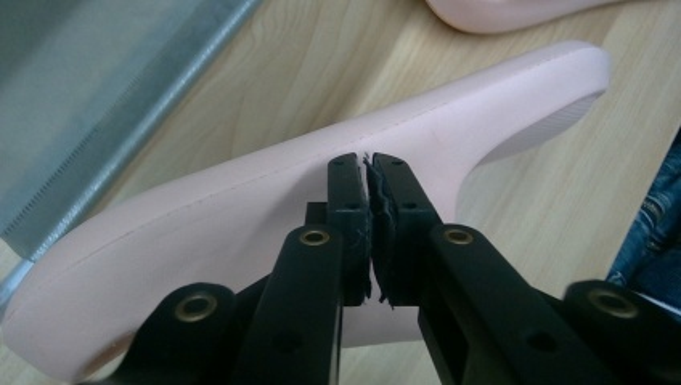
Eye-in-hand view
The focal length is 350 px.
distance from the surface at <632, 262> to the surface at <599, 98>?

Around 0.117 metres, point to point.

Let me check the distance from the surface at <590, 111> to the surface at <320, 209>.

About 0.242 metres, straight-line.

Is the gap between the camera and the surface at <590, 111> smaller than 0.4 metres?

yes

